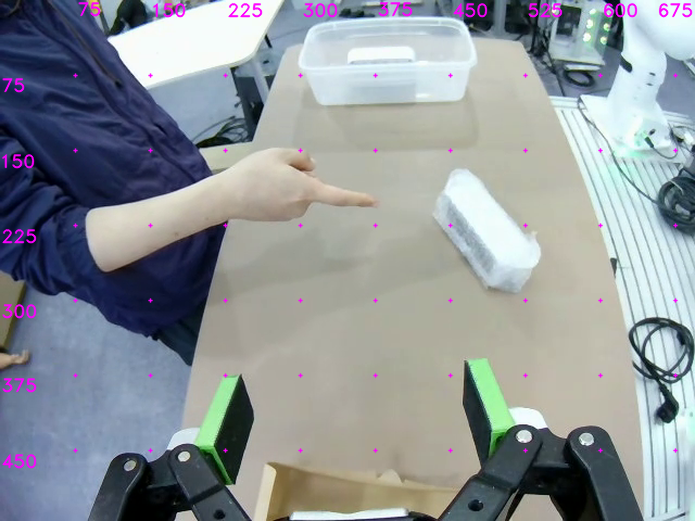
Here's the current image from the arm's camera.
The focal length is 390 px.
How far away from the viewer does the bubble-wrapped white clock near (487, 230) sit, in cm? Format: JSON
{"value_cm": 46.8}

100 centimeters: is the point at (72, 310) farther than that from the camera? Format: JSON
{"value": true}

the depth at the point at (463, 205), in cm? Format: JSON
{"value_cm": 49.1}

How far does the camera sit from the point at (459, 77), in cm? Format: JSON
{"value_cm": 64.6}

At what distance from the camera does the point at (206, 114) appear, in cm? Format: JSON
{"value_cm": 231.3}

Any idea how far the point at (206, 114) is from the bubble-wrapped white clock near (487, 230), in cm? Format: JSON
{"value_cm": 234.5}

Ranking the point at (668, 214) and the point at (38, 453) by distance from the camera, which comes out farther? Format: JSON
{"value": "point at (38, 453)"}

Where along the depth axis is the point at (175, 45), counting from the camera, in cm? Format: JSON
{"value_cm": 105.2}

